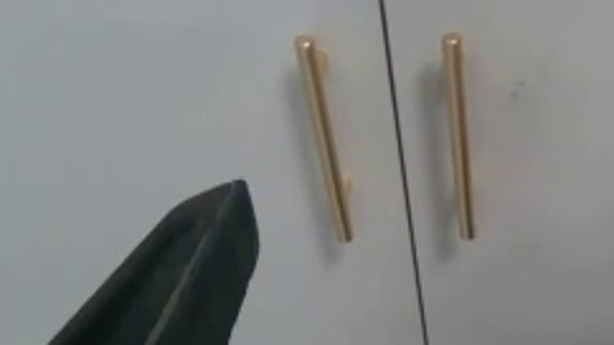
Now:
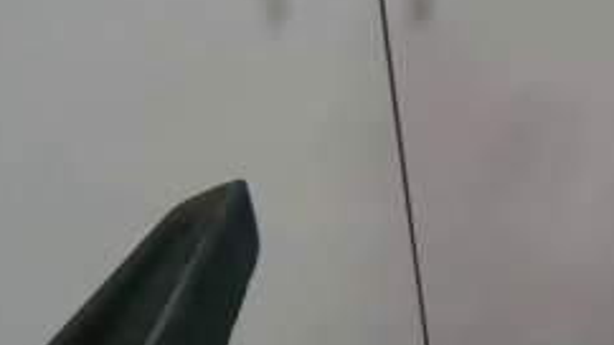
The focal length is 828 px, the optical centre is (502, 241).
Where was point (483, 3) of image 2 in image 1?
[494, 248]
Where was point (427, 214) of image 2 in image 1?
out of view
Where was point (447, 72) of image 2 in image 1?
[465, 292]
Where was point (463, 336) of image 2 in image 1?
out of view
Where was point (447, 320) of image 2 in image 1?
out of view
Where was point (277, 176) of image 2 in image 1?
out of view
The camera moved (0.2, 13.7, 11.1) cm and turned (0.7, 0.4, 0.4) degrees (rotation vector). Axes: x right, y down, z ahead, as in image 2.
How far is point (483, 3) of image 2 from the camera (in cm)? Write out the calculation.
Match in image 1: (494, 248)
Lens distortion: small
Without the rotation = (494, 248) rotated by (-0.7, -0.4, -0.4) degrees = (488, 258)
Parallax in y = 258 - 3 = 255 px
Pixels from centre = 258 - 241 = 17 px
Depth = (focal length * move down - pixels from centre * move ahead) / parallax = (828 * 13.7 - 17 * 11.1) / 255 = (11343.6 - 188.7) / 255 = 11154.9 / 255 = 43.7 cm
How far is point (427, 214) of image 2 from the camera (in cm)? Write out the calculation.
Match in image 1: out of view, so can't triangulate
Depth by eye ≈ 53.2 cm
